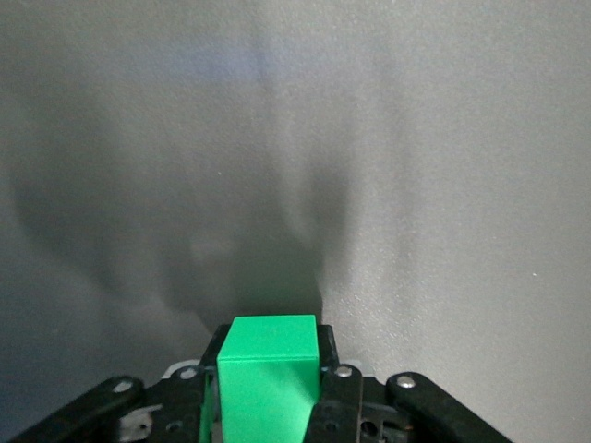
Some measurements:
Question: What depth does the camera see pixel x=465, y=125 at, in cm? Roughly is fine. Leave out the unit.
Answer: 14

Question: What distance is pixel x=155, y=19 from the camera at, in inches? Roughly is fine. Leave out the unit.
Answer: 5

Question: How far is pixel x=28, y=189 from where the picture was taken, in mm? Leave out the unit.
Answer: 144

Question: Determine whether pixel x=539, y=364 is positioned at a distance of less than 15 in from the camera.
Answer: Yep

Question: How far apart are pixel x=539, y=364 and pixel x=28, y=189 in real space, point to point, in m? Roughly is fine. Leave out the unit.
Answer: 0.25

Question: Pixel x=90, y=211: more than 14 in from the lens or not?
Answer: Nope

